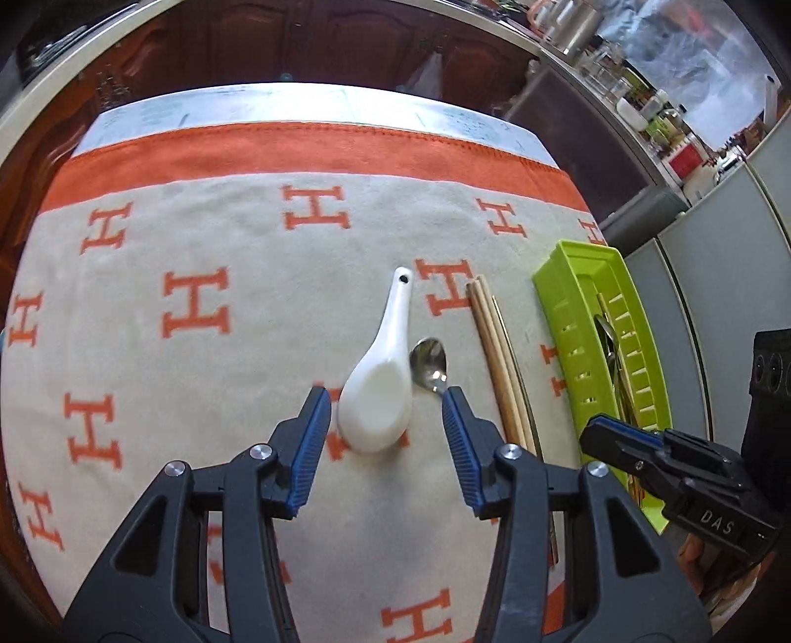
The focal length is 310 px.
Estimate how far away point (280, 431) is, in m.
0.088
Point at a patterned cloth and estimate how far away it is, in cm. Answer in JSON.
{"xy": [207, 238], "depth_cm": 17.7}
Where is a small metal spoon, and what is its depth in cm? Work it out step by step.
Position in the image: (429, 365)
Opposite edges: (425, 338), (430, 392)
Apparent span = √((430 − 425)² + (392 − 338)²) = 54 px
Physical span ≈ 3.4 cm
Distance = focal length × physical span ÷ apparent span = 310 × 3.4 ÷ 54 = 19.5 cm
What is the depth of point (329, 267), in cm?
19.5
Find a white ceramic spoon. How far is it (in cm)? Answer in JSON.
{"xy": [378, 390], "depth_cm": 15.7}
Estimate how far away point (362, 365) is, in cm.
16.2
